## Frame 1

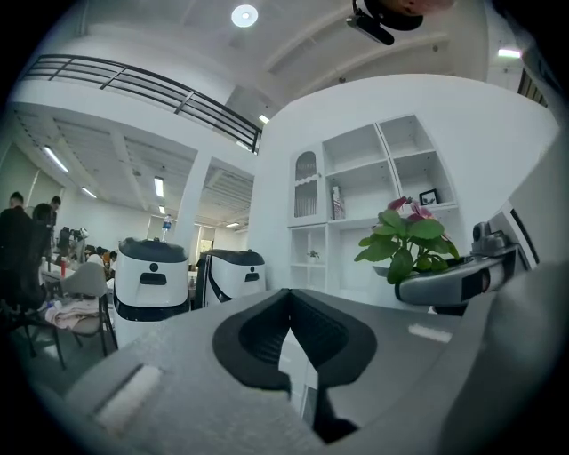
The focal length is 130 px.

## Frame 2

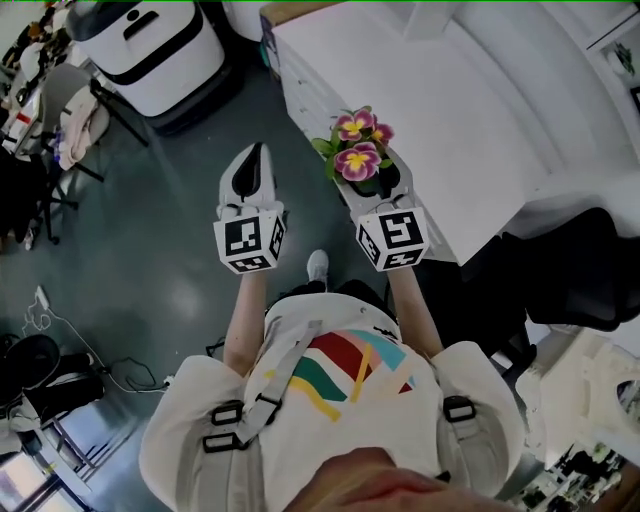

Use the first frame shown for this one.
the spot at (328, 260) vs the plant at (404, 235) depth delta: 0.62 m.
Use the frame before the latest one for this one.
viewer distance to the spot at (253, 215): 1.91 m.
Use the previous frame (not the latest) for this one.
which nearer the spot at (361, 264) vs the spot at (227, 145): The spot at (361, 264).
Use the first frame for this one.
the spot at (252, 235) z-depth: 1.84 m.
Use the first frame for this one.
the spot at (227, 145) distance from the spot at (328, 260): 2.18 m.
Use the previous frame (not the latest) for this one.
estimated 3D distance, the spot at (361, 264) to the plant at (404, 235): 0.86 m.
